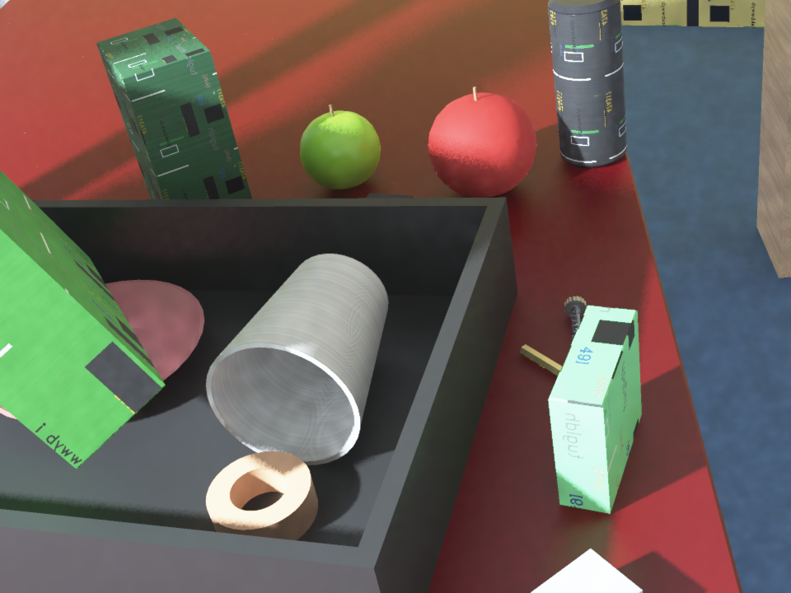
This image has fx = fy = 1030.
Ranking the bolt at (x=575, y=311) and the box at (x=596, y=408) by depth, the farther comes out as the bolt.
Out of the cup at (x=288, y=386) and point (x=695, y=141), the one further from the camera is point (x=695, y=141).
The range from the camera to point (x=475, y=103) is 77.5 cm.
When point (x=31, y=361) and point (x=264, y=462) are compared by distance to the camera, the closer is point (x=31, y=361).
